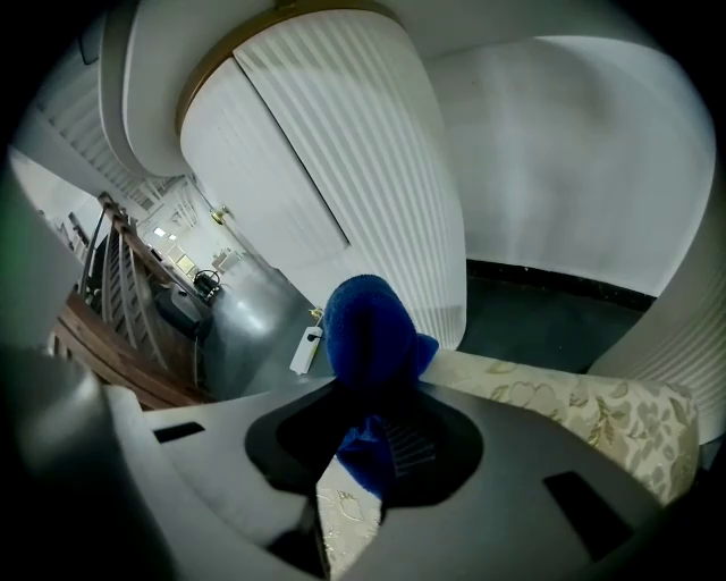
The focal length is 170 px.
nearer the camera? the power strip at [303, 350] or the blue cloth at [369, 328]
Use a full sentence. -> Looking at the power strip at [303, 350] and the blue cloth at [369, 328], the camera sits closer to the blue cloth.
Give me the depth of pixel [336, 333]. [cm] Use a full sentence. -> The depth of pixel [336, 333] is 10 cm.
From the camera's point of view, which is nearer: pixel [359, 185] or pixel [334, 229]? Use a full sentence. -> In the comparison between pixel [359, 185] and pixel [334, 229], the closer to the camera is pixel [359, 185].
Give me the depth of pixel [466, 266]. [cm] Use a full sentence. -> The camera is separated from pixel [466, 266] by 62 cm.
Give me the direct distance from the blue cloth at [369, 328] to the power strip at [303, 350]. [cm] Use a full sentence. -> The distance from the blue cloth at [369, 328] to the power strip at [303, 350] is 78 cm.
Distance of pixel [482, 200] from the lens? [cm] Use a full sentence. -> The depth of pixel [482, 200] is 41 cm.
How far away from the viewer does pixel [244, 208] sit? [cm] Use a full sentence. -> As far as I can tell, pixel [244, 208] is 17 cm from the camera.
